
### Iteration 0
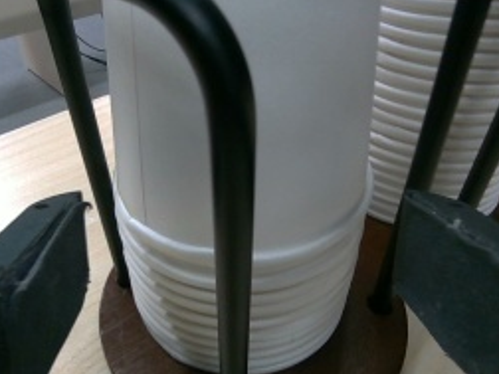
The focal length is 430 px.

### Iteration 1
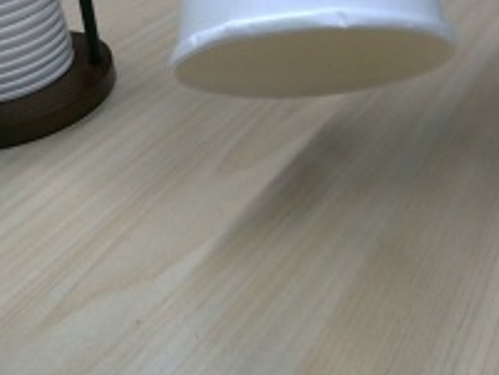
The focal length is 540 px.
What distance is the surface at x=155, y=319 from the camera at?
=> 15.9 centimeters
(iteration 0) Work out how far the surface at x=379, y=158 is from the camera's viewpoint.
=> 17.1 centimeters
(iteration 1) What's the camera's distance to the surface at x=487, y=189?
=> 20.1 centimeters
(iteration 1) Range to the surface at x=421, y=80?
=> 26.2 centimeters
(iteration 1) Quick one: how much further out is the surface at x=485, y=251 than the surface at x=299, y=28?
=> 5.4 centimeters
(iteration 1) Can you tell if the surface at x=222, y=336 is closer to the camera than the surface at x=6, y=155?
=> yes
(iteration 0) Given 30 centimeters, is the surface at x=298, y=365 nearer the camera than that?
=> yes
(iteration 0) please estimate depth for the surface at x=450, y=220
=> 8.3 centimeters
